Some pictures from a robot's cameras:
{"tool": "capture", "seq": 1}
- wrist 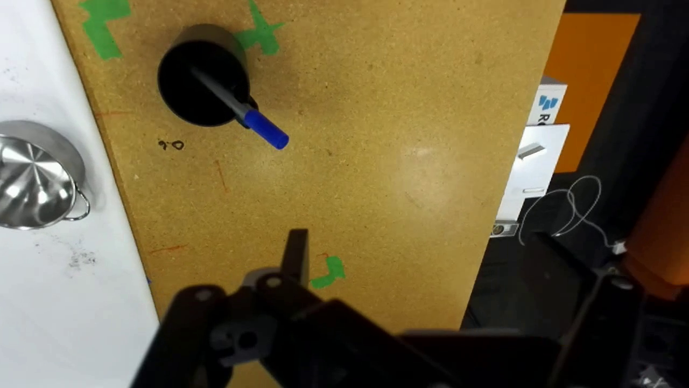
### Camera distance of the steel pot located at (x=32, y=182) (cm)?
around 45.6 cm

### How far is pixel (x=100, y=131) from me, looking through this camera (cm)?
around 48.4 cm

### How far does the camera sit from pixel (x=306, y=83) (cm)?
around 50.5 cm

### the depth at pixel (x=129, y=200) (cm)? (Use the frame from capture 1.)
around 54.5 cm

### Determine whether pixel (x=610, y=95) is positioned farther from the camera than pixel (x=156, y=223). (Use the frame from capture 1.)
yes

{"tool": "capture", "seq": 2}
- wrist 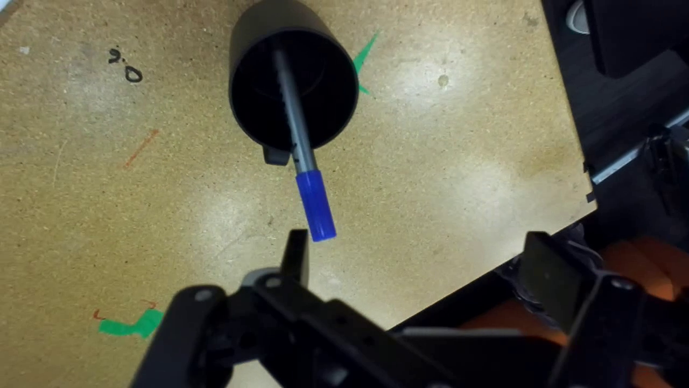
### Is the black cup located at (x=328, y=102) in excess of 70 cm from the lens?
no

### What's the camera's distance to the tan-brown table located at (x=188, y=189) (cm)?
around 40.6 cm

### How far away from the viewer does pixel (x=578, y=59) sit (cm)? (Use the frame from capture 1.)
around 150.2 cm

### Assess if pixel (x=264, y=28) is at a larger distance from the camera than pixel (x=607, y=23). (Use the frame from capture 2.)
no

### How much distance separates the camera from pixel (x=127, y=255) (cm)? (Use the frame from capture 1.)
around 58.3 cm

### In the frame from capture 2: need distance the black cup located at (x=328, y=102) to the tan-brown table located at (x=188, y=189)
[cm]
around 19.6 cm

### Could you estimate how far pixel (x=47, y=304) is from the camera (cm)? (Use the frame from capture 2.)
around 46.3 cm

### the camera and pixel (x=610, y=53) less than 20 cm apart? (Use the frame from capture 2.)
no

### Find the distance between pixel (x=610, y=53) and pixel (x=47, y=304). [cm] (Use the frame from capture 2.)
around 68.5 cm

